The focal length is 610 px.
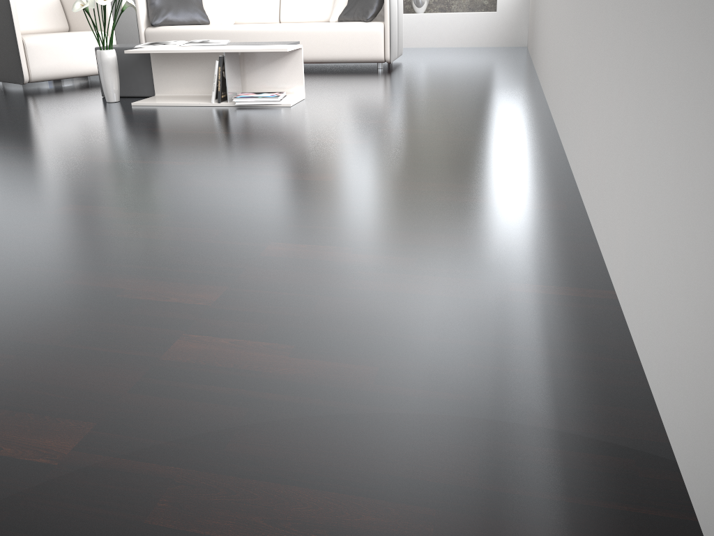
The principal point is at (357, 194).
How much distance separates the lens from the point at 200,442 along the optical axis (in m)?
0.81

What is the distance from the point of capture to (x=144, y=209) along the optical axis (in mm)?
1753

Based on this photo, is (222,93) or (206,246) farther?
(222,93)

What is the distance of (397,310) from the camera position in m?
1.14

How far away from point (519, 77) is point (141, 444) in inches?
159

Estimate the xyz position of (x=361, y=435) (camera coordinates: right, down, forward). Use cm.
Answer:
(1, 32, 82)

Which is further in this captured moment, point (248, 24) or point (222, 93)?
point (248, 24)

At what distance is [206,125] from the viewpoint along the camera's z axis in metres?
2.95

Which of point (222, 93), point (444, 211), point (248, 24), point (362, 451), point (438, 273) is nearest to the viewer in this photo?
point (362, 451)

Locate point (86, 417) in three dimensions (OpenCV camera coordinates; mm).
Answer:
(-383, 315, 868)

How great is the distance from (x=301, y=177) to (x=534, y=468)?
4.56ft

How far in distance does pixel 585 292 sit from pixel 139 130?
2.28 metres

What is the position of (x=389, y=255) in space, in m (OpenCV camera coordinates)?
(0.07, 0.14, 1.39)

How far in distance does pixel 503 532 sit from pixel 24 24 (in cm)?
521

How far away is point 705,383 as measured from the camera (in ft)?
2.18

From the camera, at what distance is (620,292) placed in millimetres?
1140

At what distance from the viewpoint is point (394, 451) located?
785mm

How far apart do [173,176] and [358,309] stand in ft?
3.77

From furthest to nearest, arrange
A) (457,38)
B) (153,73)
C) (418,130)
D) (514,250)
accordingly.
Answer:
(457,38) → (153,73) → (418,130) → (514,250)

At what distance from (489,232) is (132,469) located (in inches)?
39.0

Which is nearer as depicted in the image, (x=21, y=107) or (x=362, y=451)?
(x=362, y=451)

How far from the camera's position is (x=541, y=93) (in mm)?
3640

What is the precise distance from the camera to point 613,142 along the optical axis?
129 cm
